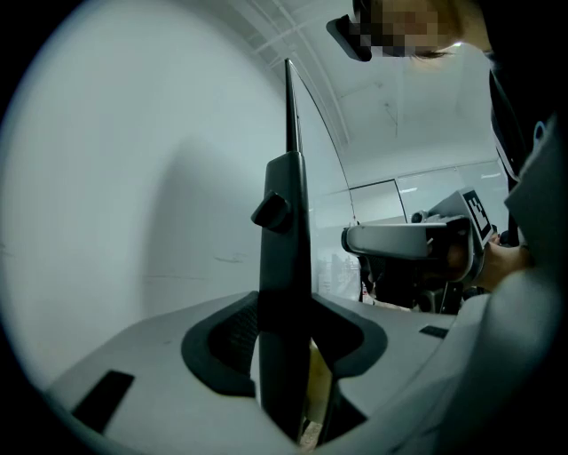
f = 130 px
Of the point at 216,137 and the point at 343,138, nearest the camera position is the point at 216,137.
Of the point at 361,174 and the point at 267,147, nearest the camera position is the point at 267,147.
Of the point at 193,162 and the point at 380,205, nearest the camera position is the point at 193,162.
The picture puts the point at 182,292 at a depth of 26.3 cm.
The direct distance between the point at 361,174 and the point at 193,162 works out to 244.5 cm.
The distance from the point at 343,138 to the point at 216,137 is 244.2 cm.
